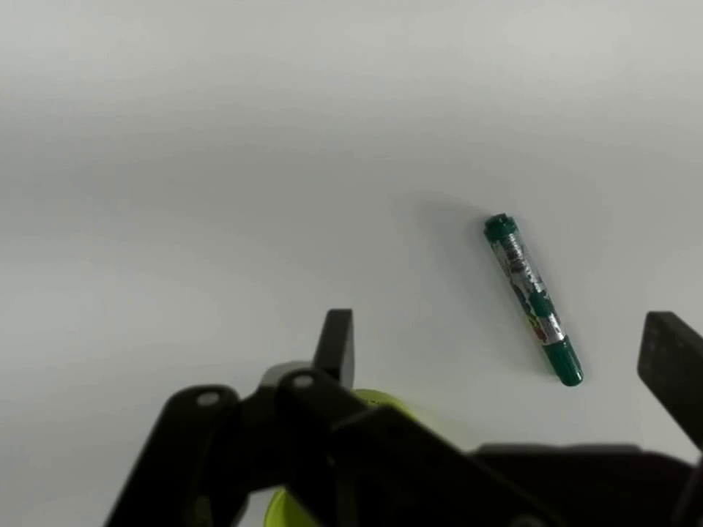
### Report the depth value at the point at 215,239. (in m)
0.354

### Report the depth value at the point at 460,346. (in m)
0.346

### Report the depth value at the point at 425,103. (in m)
0.319

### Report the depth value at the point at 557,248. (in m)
0.325

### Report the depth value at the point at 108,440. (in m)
0.392

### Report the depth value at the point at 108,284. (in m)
0.369

